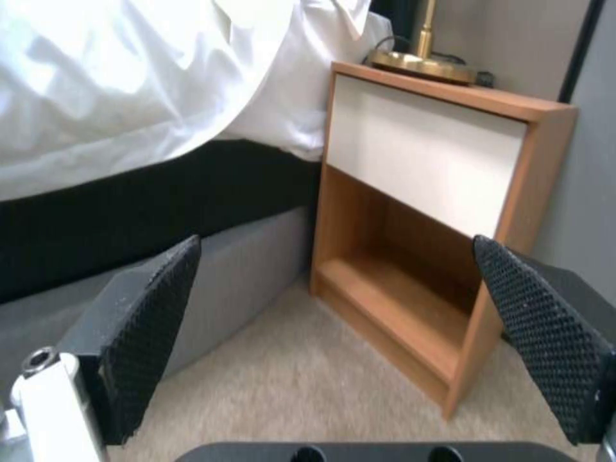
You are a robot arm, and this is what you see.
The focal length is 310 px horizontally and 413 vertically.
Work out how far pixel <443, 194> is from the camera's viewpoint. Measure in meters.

0.534 meters

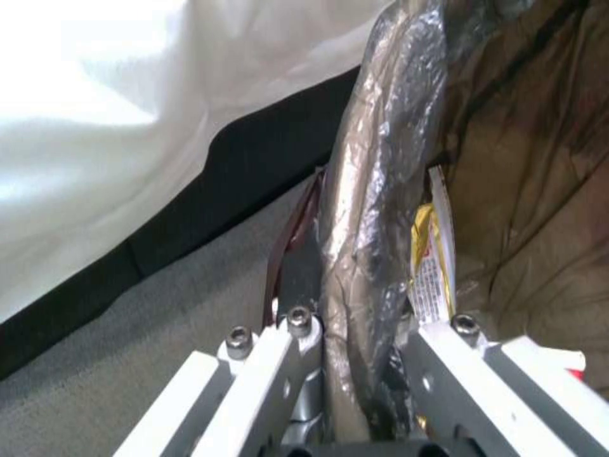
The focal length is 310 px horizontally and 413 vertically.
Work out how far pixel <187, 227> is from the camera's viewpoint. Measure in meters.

0.277 meters

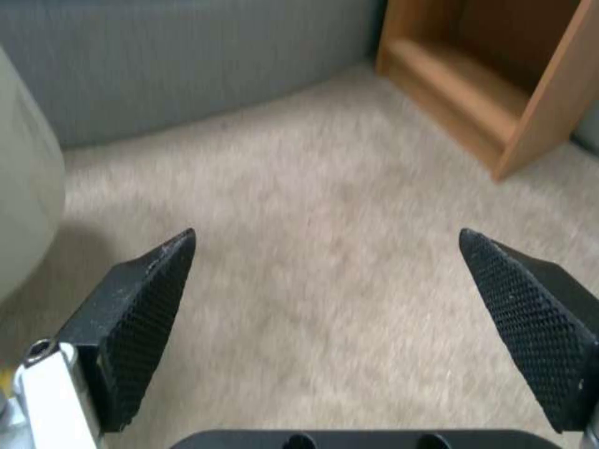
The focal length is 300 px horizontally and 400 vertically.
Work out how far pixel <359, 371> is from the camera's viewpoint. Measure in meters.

0.370 meters

